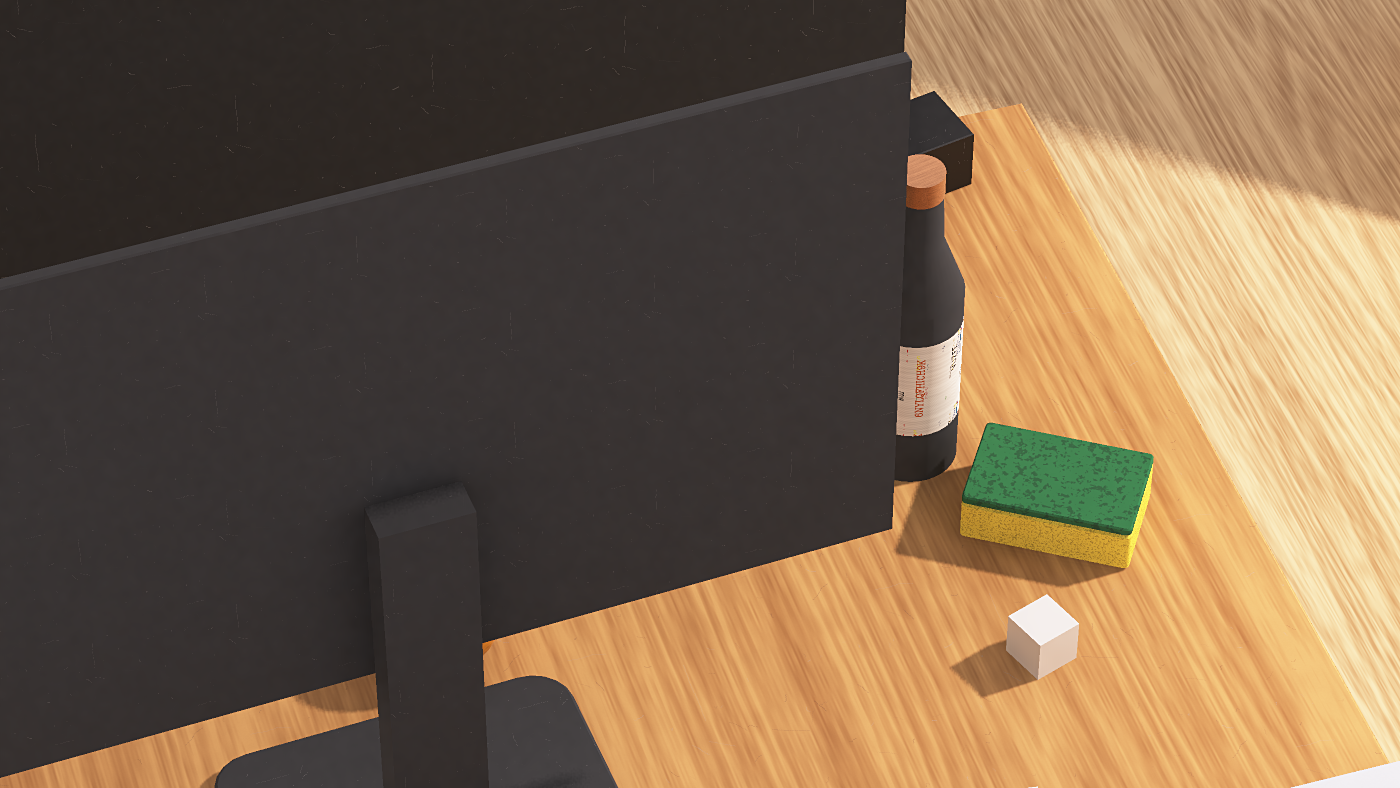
Q: What's the camera depth reading for the cube near x=1042, y=637 in feet? Reply in plain English.
A: It's 9.2 feet away.
Q: Can you tell me whether the bottle near x=928, y=331 or pixel x=679, y=95 is closer to the camera? Reply in plain English.
A: The bottle near x=928, y=331 is nearer.
Q: 20 feet: is the sponge near x=1056, y=495 farther than that from the camera?
A: No
Q: Let me check the distance from the sponge near x=1056, y=495 to the cube near x=1042, y=637. Measure in feet. Reply in plain English.
A: About 0.4 feet apart.
Q: How far into the scene is pixel x=399, y=501, counting from the camera in feet? Reply in plain English.
A: That's 8.3 feet.
Q: Depth of pixel x=899, y=80 from the viewer in feet? Reply in plain English.
A: It's roughly 8.1 feet from the lens.
